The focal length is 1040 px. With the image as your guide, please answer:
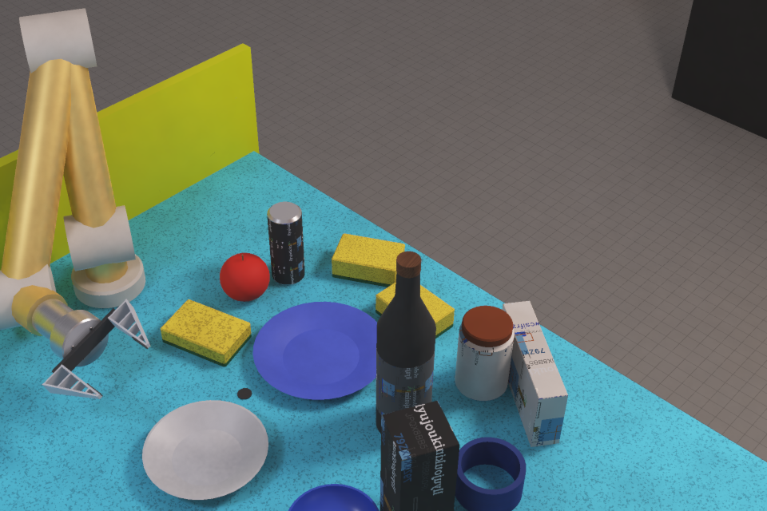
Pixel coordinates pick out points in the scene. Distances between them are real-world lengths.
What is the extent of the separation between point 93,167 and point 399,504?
2.245 ft

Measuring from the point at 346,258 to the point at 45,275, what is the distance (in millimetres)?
454

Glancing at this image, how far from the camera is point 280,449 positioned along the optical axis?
1406mm

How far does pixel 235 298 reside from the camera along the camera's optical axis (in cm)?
159.7

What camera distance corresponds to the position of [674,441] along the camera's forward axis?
1.425 meters

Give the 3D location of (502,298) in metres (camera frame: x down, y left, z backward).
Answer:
(0.116, -0.323, -2.829)

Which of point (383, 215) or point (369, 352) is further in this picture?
point (383, 215)

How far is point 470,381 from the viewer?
144.9 cm

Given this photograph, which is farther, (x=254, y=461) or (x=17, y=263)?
(x=17, y=263)

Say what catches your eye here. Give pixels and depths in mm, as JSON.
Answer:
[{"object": "plate", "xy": [317, 350], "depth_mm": 1541}, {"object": "bottle", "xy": [404, 344], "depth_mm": 1294}]

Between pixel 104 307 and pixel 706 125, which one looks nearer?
pixel 104 307

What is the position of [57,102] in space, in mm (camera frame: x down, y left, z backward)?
(-216, 460, -1464)

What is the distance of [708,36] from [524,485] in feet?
7.935

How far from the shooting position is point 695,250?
9.809ft

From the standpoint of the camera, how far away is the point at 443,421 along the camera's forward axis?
3.945ft

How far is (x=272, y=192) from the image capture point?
6.026 feet

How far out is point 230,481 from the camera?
4.451 ft

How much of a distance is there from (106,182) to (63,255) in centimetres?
22.1
